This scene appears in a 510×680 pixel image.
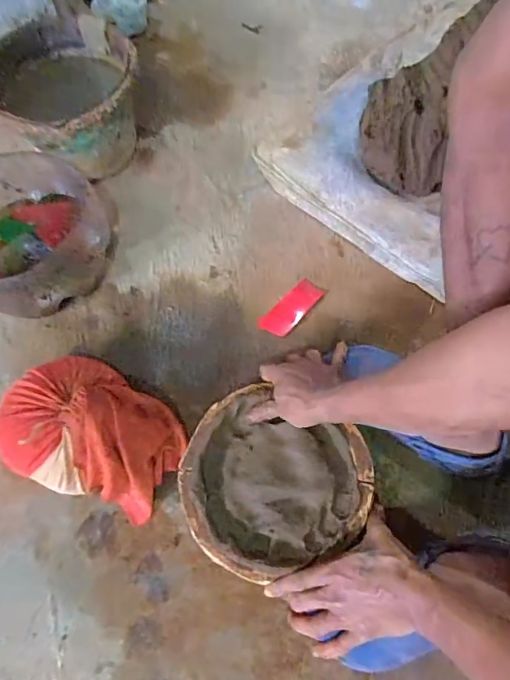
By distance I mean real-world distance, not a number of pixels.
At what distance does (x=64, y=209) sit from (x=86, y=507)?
1.602 ft

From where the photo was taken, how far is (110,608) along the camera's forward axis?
21.00 inches

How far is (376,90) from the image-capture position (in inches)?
28.80

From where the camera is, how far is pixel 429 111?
703mm

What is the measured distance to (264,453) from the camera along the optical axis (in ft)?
1.841

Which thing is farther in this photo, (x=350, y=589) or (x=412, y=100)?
(x=412, y=100)

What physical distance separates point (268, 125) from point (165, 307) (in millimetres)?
410

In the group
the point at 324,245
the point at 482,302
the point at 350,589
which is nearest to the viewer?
the point at 482,302

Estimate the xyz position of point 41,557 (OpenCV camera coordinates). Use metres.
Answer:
(-0.265, 0.272, 0.571)

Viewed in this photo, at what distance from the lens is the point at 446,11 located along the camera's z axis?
36.05 inches

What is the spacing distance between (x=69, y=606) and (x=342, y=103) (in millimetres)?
903

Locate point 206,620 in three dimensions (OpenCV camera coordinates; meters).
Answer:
(-0.056, 0.330, 0.528)

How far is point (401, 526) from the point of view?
1.784 feet

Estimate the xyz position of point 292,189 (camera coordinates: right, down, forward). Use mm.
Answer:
(67, -263, 789)

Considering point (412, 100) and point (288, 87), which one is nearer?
point (412, 100)

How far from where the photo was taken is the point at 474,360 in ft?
1.057

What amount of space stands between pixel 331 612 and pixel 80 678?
0.293 metres

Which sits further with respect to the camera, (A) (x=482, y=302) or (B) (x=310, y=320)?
(B) (x=310, y=320)

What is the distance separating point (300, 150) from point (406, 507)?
24.49 inches

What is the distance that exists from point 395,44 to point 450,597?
0.966 meters

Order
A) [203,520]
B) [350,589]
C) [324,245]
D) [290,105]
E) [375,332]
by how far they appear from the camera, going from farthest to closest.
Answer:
[290,105]
[324,245]
[375,332]
[203,520]
[350,589]

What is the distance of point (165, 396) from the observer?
63.8 cm

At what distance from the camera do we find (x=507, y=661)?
296mm
